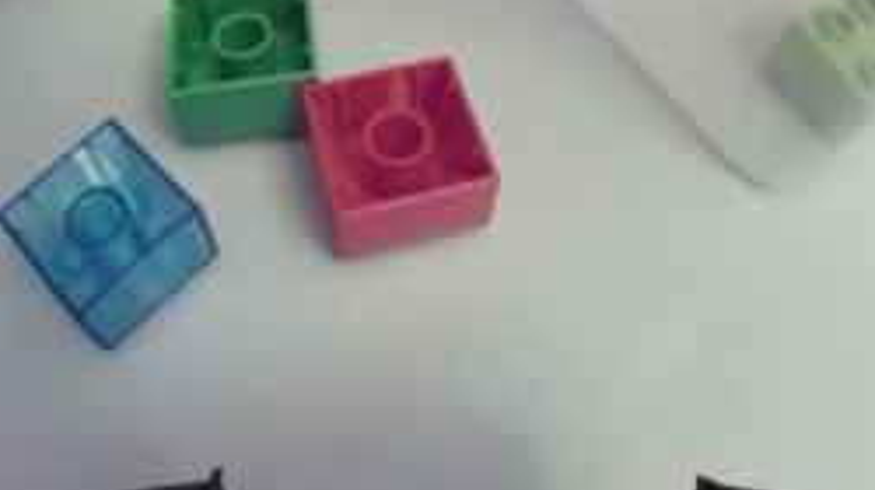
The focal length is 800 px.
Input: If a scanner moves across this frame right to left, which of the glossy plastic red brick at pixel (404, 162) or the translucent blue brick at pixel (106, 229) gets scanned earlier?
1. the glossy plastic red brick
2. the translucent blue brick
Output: 1. the glossy plastic red brick
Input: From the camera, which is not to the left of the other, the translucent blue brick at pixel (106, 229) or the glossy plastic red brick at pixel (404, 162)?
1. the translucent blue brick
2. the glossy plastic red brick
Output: 2. the glossy plastic red brick
